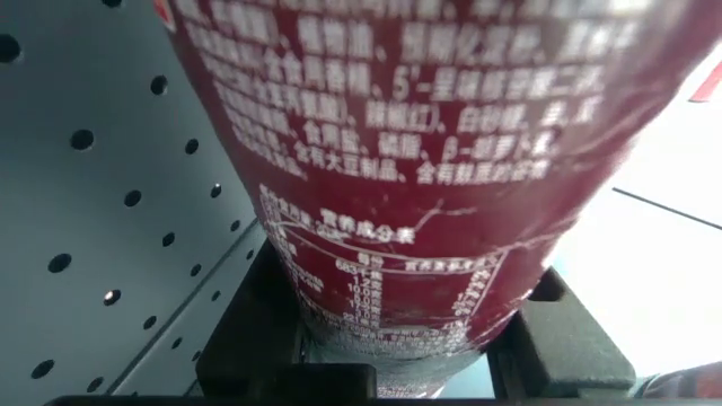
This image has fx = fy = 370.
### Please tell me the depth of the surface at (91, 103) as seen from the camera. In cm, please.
Approximately 10 cm

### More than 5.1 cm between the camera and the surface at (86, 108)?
Yes

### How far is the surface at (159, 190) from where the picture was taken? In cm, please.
Approximately 13 cm

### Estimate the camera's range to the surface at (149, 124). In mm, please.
Approximately 116 mm

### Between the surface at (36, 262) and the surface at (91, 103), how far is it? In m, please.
Approximately 0.05 m

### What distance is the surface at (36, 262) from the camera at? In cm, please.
Approximately 10 cm

